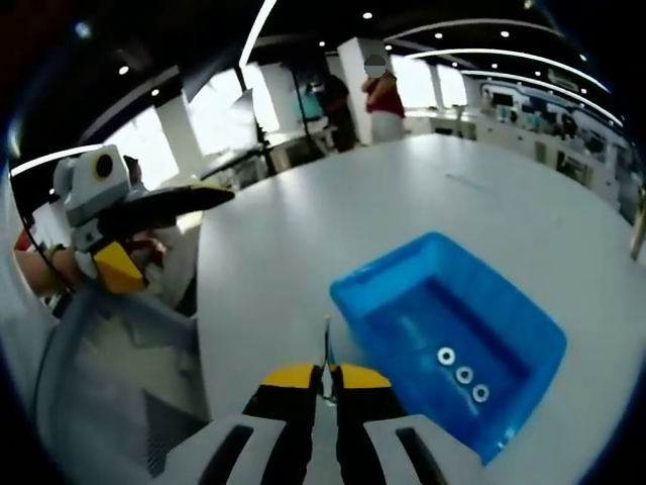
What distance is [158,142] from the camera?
253.4 centimetres

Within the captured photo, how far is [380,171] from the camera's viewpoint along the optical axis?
1.685ft

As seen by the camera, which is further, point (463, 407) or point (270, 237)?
point (270, 237)

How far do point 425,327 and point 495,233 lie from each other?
20.3 centimetres

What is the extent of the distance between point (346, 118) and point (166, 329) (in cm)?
251.6

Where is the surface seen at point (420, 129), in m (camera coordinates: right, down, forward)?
(1.308, -1.786, 2.342)

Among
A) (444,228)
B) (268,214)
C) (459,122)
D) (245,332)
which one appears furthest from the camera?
(459,122)

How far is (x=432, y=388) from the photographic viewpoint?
0.423 feet

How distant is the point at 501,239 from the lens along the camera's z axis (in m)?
0.230

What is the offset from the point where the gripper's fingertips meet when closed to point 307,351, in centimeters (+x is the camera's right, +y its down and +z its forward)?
(-2.1, 2.3, 6.0)

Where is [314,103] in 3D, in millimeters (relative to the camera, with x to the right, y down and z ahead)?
(-91, -1297, 1435)

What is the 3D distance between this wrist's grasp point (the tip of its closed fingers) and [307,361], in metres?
0.062

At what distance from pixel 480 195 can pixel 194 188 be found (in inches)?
18.53

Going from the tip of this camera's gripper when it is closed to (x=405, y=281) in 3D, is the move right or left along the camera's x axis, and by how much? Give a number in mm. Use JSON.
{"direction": "right", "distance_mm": 74}

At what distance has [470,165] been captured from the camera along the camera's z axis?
46.8 centimetres

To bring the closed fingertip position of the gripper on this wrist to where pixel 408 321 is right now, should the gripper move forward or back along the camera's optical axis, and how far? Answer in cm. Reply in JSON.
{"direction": "forward", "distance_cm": 5.6}

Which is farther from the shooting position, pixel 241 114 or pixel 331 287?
pixel 241 114

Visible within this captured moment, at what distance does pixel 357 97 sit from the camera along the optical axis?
114.32 inches

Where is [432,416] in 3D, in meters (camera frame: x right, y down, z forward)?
(0.079, 0.116, 0.111)

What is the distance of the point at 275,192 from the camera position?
551mm

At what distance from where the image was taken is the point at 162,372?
0.155 meters

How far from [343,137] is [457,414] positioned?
254.2cm

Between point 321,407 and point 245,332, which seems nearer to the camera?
point 321,407

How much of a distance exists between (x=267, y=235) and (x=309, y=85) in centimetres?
178.9

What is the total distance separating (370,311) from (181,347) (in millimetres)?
223

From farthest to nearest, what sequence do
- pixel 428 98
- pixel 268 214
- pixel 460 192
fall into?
pixel 428 98 → pixel 268 214 → pixel 460 192

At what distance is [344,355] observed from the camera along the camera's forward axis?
6.87 inches
